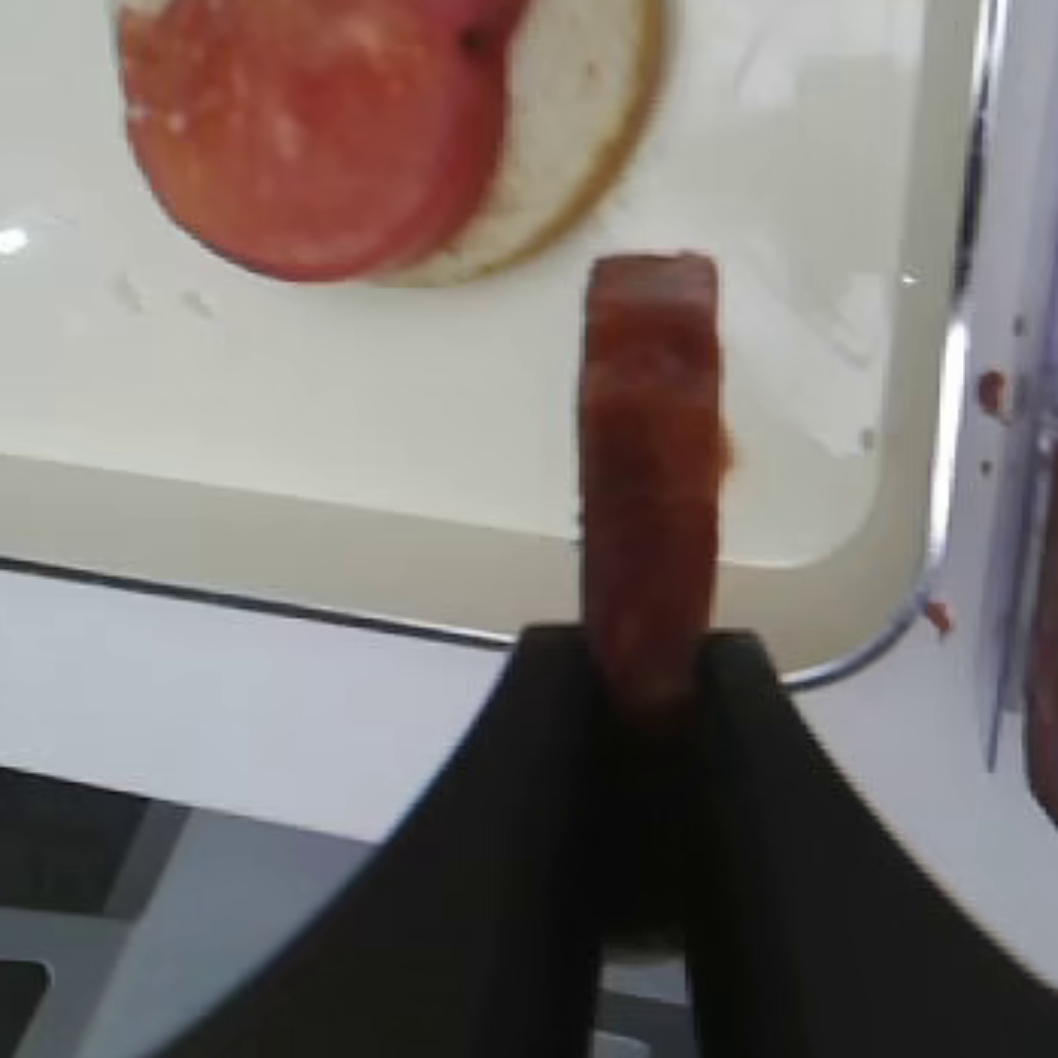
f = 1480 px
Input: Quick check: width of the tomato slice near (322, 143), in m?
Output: 0.042 meters
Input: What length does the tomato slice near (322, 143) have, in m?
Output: 0.060 meters
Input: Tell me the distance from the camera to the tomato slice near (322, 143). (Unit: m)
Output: 0.225 meters
